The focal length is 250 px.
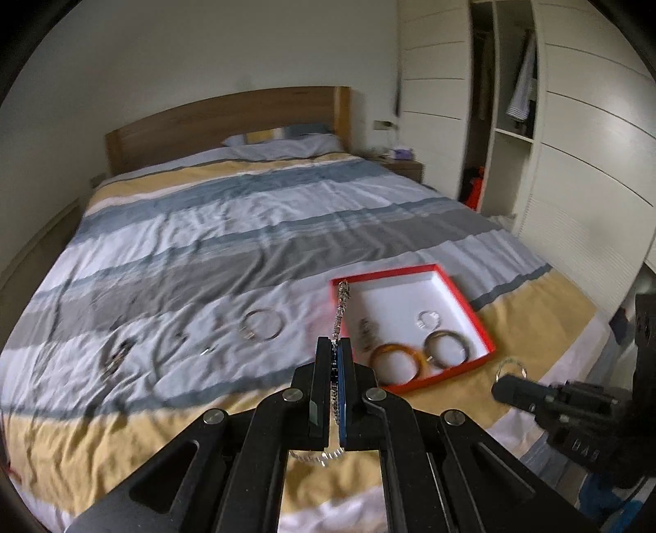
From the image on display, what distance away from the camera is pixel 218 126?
53.46 inches

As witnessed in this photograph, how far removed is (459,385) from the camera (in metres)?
0.300

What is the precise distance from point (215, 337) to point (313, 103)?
5.822 feet

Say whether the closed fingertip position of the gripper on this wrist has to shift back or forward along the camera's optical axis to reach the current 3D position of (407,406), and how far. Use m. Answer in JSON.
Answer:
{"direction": "back", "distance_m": 0.058}

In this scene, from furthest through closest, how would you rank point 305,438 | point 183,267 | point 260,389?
point 183,267 → point 260,389 → point 305,438

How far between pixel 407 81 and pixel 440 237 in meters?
1.799

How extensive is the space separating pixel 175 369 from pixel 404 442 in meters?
0.371

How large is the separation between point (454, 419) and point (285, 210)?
75.3cm

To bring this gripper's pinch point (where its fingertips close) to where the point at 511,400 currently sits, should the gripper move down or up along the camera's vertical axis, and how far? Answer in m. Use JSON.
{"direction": "down", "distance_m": 0.053}

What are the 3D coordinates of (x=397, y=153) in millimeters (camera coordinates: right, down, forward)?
(501, -982, 1761)

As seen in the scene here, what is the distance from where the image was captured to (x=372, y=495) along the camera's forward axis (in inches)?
7.47

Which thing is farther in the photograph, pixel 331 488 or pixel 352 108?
pixel 352 108

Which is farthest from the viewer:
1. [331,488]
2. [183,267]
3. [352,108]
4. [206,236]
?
[352,108]

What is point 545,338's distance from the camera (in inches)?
13.09

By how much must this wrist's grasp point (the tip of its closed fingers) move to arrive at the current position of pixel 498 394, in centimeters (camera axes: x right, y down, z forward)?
(12.4, 5.2, 1.6)

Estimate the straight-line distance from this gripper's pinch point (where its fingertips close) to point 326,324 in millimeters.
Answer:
266

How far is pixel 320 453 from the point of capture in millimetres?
235

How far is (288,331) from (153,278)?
36.9cm

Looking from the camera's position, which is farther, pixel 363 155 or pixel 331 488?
pixel 363 155

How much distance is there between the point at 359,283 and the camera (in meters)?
0.436

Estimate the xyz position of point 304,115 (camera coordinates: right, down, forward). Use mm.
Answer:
(-207, -1177, 1531)

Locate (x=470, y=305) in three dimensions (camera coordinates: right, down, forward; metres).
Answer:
(0.250, 0.047, 0.412)

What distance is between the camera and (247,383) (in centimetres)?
30.4

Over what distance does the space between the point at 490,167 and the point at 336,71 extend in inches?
51.19

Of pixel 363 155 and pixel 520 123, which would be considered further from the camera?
pixel 363 155

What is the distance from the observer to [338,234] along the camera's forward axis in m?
0.612

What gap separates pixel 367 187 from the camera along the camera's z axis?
91.3 cm
